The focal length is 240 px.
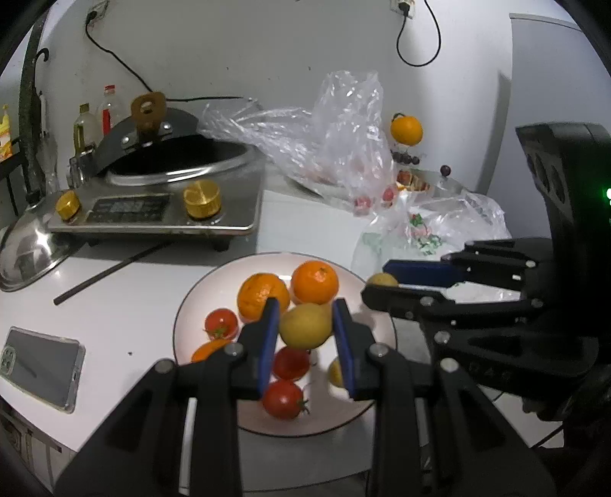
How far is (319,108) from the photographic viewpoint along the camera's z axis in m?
0.329

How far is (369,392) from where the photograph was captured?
6.4 cm

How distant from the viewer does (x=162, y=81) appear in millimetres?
436

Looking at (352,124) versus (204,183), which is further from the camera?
(352,124)

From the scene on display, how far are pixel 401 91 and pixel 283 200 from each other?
0.559 meters

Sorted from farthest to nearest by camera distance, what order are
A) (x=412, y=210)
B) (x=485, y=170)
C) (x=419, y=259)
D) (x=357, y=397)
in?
1. (x=485, y=170)
2. (x=412, y=210)
3. (x=419, y=259)
4. (x=357, y=397)

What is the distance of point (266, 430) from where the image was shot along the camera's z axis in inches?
4.05

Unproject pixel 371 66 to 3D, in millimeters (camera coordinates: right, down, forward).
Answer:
(203, -538, 524)

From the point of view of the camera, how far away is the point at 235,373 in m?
0.068

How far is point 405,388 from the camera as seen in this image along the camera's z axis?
0.186 ft

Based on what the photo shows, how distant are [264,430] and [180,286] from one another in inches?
6.99

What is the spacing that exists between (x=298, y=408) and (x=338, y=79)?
52.2 centimetres

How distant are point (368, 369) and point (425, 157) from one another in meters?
0.864

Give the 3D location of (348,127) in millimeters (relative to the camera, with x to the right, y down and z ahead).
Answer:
(74, -200, 353)

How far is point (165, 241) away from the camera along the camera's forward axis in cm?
28.3

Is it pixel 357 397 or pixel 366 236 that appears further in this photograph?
pixel 366 236

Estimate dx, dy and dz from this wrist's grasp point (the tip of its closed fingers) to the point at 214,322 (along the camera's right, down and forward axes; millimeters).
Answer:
(-67, 22, 32)

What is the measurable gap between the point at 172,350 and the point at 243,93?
2.039 ft

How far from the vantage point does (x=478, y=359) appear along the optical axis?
2.46 inches

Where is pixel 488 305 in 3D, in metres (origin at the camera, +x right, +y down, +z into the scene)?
(0.086, 0.027, 0.081)

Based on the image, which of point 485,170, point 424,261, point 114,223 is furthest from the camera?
point 485,170

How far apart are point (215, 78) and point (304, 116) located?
29.8cm

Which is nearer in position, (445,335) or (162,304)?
(445,335)

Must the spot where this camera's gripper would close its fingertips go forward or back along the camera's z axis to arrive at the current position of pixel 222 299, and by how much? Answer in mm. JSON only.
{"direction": "forward", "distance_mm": 70}

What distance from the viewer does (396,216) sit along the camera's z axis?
1.137 feet

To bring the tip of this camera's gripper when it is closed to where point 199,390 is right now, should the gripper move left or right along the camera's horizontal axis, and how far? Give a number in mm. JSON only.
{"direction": "left", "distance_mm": 31}

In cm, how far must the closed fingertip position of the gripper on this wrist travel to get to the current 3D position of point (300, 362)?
4.7
